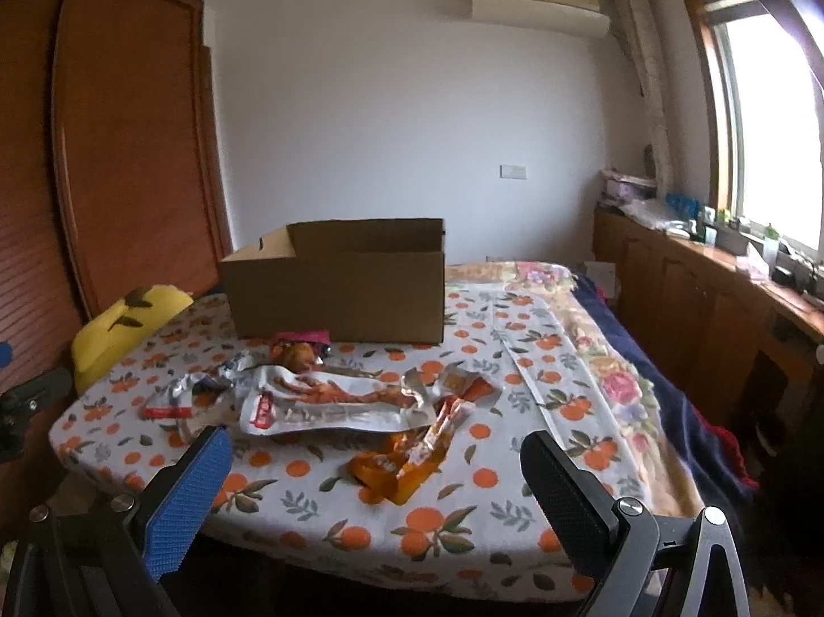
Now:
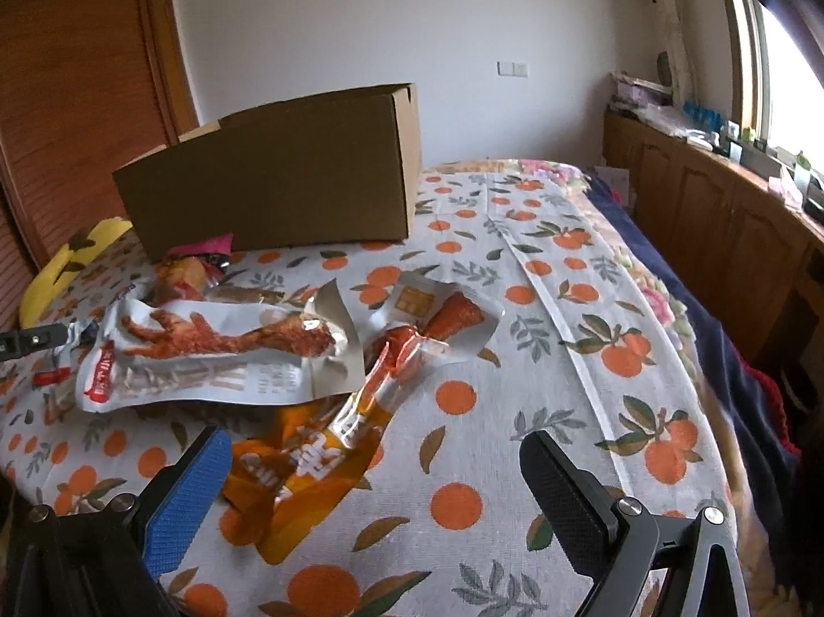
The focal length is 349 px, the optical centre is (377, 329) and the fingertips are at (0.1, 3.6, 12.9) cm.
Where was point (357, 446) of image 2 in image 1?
[436, 449]
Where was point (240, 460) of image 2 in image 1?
[373, 459]
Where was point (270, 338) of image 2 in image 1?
[385, 397]
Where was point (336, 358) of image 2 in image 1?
[418, 409]
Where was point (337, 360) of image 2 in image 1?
[419, 410]
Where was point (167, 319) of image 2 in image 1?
[312, 382]
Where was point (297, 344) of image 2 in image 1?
[399, 401]
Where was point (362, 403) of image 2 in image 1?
[436, 431]
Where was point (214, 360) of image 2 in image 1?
[351, 407]
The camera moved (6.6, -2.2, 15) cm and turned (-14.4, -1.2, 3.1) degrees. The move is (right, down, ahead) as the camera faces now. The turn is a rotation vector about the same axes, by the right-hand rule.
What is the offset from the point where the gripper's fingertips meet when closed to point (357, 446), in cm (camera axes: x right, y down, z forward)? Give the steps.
Same point in image 1: (436, 449)
Lens distortion: too large to triangulate
Depth ≈ 13.6 cm
Right of the camera ≈ -0.8 cm
Down from the camera ≈ 4.8 cm
From the fingertips = (right, down, depth) - fingertips = (-0.8, 4.8, 13.6) - (0.1, 3.6, 12.9) = (-0.9, 1.2, 0.7) cm
Would the fingertips close on that exact spot? maybe
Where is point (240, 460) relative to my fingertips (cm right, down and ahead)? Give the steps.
Same point in image 1: (373, 459)
Lens distortion: too large to triangulate
Depth ≈ 13.8 cm
Right of the camera ≈ -6.1 cm
Down from the camera ≈ 5.8 cm
From the fingertips = (right, down, depth) - fingertips = (-6.1, 5.8, 13.8) - (0.1, 3.6, 12.9) = (-6.2, 2.2, 0.9) cm
Would the fingertips close on that exact spot? no
